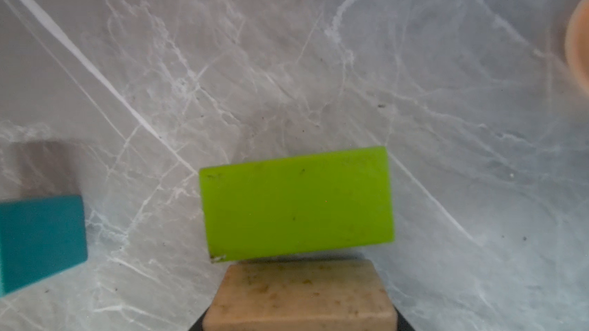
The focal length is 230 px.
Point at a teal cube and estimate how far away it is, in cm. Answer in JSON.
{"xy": [30, 232], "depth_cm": 8.5}
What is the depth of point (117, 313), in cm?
10.8
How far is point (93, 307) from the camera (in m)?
0.108
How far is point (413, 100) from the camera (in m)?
0.102
